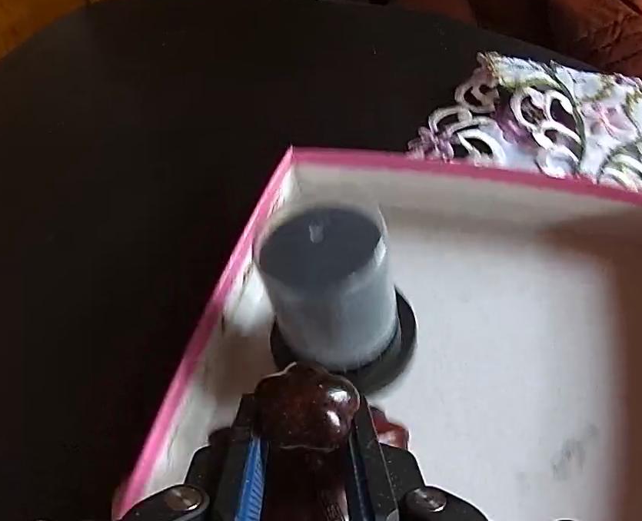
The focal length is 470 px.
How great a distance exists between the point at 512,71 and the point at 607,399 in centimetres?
20.2

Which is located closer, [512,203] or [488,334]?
[488,334]

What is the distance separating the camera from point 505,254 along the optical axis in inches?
8.01

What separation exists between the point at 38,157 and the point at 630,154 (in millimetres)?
431

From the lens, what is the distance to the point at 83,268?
0.814 ft

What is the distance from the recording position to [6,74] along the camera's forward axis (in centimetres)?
49.9

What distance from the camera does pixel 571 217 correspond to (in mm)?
196

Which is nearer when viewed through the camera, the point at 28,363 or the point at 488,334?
the point at 488,334

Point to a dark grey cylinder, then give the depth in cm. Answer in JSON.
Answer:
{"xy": [331, 285], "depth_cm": 13.3}

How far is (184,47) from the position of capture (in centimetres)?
40.4

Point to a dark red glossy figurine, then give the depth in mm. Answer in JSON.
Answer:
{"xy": [308, 423], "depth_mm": 98}

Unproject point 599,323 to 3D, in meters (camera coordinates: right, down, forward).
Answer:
(0.119, 0.025, 0.175)

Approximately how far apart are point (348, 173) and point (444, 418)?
0.12 meters

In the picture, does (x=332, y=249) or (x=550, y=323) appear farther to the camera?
(x=550, y=323)

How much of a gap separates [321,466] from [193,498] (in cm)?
3.6

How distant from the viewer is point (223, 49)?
1.257ft

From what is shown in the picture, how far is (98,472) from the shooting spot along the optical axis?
0.567ft

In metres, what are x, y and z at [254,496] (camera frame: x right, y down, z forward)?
(-0.013, 0.048, 0.087)

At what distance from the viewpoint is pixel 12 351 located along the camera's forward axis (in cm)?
22.0
